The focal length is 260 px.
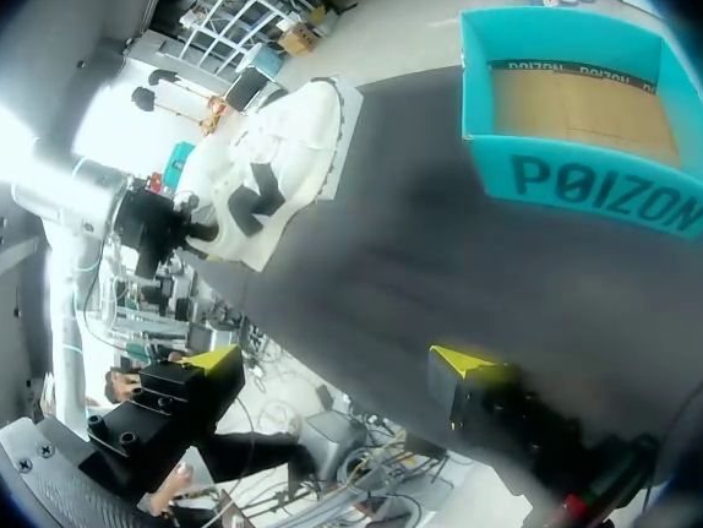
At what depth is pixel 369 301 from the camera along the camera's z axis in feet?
1.50

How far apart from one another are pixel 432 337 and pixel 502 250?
168mm

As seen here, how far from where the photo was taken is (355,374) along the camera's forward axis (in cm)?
44.9

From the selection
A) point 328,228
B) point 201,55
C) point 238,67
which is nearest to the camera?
point 328,228

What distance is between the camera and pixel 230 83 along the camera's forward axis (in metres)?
3.42

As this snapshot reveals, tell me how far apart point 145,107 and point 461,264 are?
4688 millimetres

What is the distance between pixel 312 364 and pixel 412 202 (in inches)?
14.89

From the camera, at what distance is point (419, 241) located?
0.42m

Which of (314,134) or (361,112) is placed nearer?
(314,134)

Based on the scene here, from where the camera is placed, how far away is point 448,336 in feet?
1.18

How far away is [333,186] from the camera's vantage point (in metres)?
0.55

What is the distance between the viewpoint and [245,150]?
0.843ft

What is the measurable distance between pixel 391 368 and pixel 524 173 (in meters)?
0.35

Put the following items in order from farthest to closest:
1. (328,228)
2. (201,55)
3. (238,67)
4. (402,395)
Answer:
(201,55)
(238,67)
(328,228)
(402,395)

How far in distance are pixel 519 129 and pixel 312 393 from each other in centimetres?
163.4

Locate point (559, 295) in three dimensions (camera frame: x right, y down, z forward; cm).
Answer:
(28.4, 4.6, 26.7)

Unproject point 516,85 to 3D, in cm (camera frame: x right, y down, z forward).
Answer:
(30.8, -32.0, 31.4)

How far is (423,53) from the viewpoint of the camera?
4.509 feet

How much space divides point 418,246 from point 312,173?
0.23 metres

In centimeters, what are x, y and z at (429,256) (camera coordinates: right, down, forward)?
(12.5, -1.1, 40.2)

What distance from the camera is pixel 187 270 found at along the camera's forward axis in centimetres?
310.2

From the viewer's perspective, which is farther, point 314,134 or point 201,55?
point 201,55

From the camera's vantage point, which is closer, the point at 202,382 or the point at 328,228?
the point at 202,382
